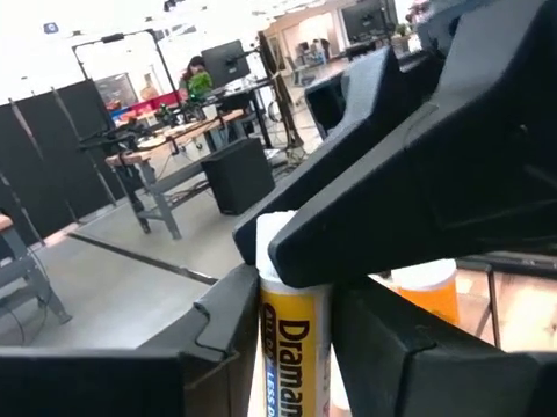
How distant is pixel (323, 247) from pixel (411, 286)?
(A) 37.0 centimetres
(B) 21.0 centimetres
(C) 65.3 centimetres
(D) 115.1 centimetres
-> B
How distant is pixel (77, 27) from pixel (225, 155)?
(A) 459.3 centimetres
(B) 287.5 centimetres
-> B
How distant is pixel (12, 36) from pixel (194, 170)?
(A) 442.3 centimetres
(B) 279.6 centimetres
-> B
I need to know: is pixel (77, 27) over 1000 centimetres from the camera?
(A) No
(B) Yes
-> A
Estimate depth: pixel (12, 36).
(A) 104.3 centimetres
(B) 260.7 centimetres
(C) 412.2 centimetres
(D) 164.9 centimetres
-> C
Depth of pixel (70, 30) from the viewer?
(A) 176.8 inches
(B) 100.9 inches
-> A
